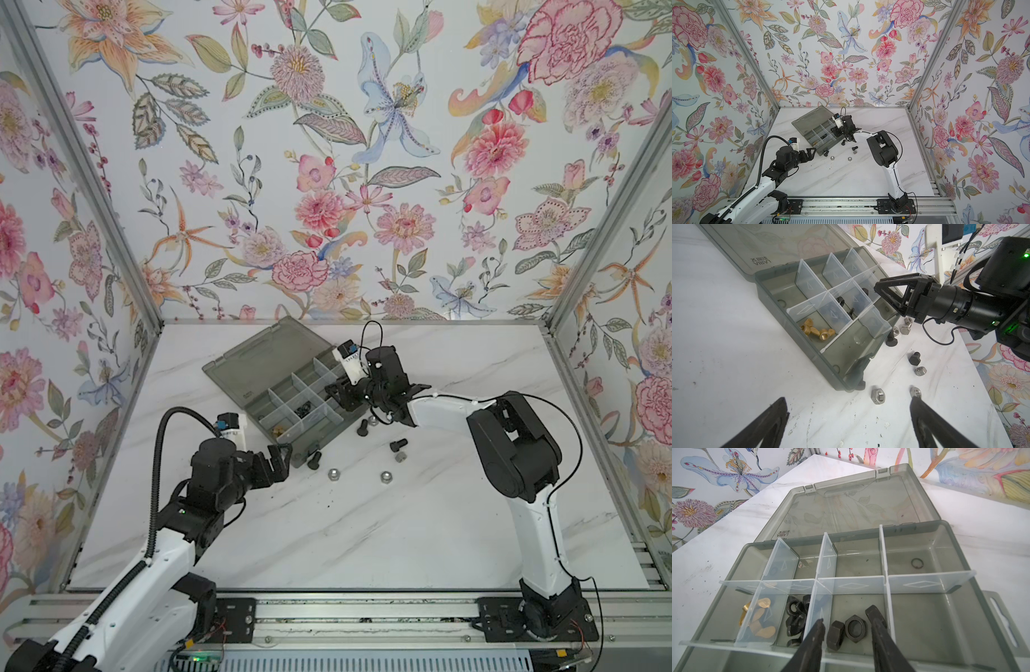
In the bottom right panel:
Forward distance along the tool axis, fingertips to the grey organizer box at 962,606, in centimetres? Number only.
2.5
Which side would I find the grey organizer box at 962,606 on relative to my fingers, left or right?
right
